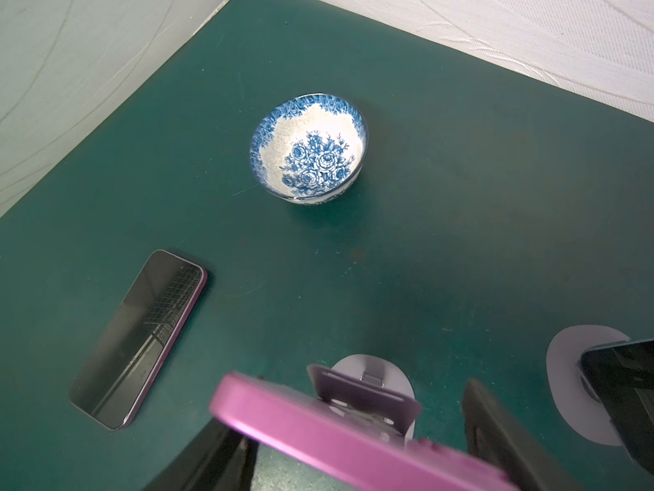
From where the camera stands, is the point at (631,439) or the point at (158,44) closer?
point at (631,439)

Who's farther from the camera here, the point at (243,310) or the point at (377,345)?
point at (243,310)

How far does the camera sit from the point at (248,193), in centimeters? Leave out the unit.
33.8

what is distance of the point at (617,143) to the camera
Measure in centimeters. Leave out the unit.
25.7

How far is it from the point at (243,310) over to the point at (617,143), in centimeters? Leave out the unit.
43.3

